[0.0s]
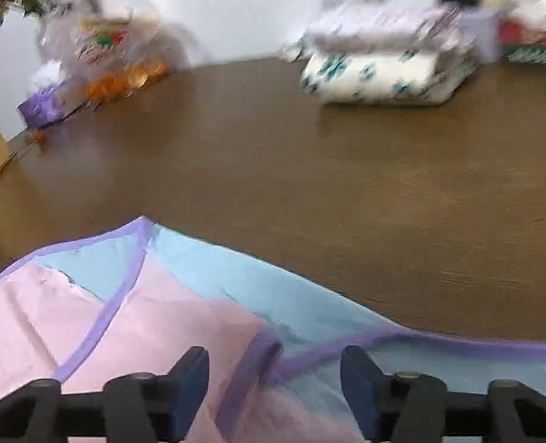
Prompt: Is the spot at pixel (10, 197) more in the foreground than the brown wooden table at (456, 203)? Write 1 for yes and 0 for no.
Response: 0

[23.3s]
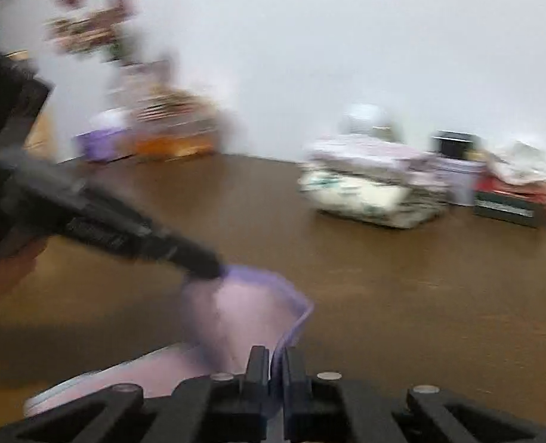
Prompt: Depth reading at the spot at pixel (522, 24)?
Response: 20.6 inches

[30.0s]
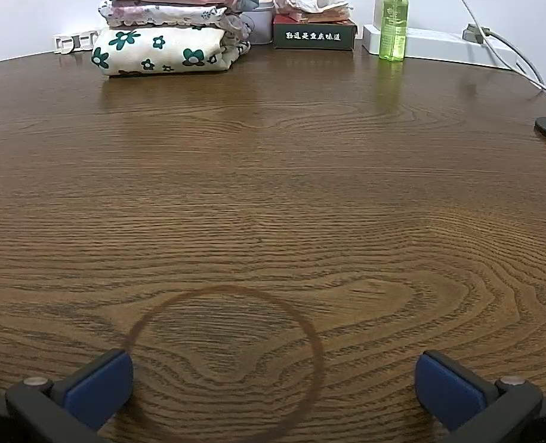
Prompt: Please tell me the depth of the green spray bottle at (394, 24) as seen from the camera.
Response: 19.8 inches

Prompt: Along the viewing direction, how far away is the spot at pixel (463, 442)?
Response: 2.5 inches

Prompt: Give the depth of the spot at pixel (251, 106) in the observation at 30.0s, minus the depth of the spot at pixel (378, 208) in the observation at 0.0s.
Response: 2.8 inches

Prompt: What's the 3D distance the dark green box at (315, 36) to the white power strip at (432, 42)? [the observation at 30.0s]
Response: 6.0 inches

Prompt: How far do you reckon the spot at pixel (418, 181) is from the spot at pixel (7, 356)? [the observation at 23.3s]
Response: 18.8 inches

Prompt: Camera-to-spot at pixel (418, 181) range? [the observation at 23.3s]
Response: 20.6 inches

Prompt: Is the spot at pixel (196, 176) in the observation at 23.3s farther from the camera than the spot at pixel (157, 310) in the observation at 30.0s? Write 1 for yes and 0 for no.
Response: 1

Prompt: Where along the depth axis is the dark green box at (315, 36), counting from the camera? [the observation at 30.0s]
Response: 21.7 inches

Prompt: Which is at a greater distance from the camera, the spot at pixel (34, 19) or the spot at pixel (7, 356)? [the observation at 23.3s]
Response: The spot at pixel (34, 19)

